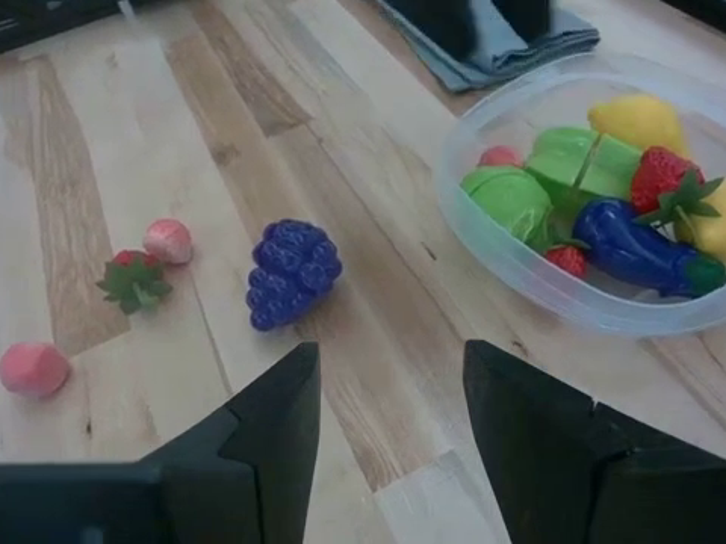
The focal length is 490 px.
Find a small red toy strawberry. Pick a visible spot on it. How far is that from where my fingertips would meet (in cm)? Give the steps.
Where the fingertips would meet: at (393, 358), depth: about 10.9 cm
Small red toy strawberry: at (135, 286), depth: about 28.5 cm
Forward = object depth - fingertip depth = 28.5 - 10.9 = 17.6 cm
Right of the fingertips: about -13.3 cm
Down from the fingertips: about -1.2 cm
Distance = sqrt(forward^2 + right^2 + down^2) = sqrt(17.6^2 + (-13.3)^2 + (-1.2)^2) = 22.1 cm
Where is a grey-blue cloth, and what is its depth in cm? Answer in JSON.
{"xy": [504, 58], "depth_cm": 37.1}
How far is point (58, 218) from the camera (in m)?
0.357
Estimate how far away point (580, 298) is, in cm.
21.5
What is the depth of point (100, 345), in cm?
29.1
